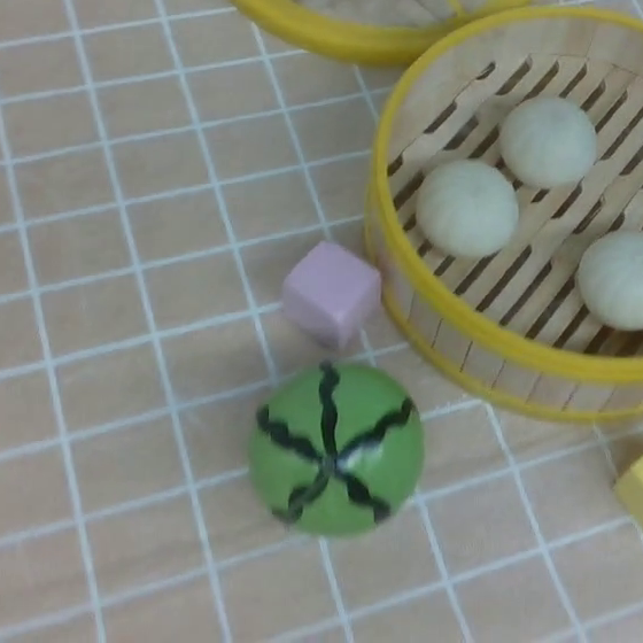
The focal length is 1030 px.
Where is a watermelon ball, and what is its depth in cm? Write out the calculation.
Location: (340, 432)
Edges: (249, 449), (423, 449)
Apparent span = 423 - 249 = 174 px
Actual span ≈ 7.1 cm
Depth = focal length · actual span / apparent span = 1030 · 7.1 / 174 = 42.0 cm
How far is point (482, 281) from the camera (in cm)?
51.8
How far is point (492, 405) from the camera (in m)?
0.512
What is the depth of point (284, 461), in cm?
41.6
